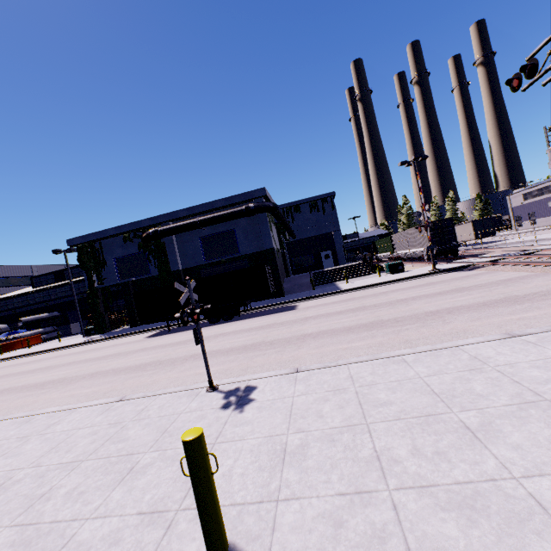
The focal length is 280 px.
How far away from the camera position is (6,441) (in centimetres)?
656

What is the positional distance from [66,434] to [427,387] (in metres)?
7.68

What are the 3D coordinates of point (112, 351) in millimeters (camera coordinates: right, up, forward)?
(-10706, -5000, 18078)

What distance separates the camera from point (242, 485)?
3.51 m

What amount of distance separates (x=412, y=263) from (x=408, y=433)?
97.3 ft

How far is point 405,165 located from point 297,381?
26.3 m

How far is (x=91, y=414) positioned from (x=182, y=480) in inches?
188

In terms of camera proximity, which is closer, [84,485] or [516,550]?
[516,550]

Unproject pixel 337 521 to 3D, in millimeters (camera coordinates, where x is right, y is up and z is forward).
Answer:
(626, -2464, 2762)

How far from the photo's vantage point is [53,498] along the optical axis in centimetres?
409

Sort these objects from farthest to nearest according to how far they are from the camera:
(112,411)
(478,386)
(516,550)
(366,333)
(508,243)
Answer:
(508,243), (366,333), (112,411), (478,386), (516,550)

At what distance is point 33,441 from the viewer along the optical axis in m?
6.23

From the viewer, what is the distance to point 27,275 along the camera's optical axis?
187 ft

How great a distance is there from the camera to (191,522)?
3131mm

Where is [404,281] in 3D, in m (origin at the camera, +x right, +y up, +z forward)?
(9.77, -0.49, 20.91)

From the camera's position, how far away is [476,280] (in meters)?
15.3

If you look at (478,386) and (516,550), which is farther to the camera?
(478,386)

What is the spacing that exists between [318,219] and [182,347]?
4642 cm

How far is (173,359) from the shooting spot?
40.2 ft

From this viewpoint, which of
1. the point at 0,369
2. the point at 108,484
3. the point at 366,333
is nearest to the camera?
the point at 108,484

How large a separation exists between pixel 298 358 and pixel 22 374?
18.6 m

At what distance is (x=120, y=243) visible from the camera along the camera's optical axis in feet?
97.5
